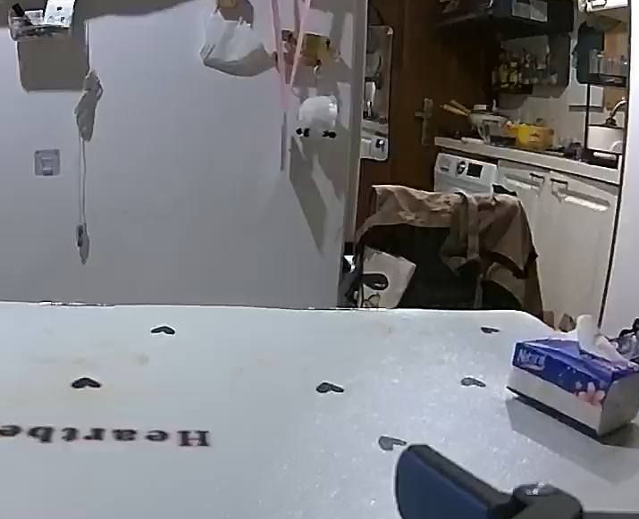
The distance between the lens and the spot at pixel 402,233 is 1.5 metres.
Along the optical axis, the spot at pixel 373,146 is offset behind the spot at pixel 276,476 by 3.2 metres.
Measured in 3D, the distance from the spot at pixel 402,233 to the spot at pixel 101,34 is 0.8 metres.
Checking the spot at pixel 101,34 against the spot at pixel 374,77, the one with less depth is the spot at pixel 101,34.
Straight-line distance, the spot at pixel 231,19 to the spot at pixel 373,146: 2.3 metres.
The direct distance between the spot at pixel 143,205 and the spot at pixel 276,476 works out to 1.0 metres.
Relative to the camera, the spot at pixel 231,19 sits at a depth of 1.4 metres.
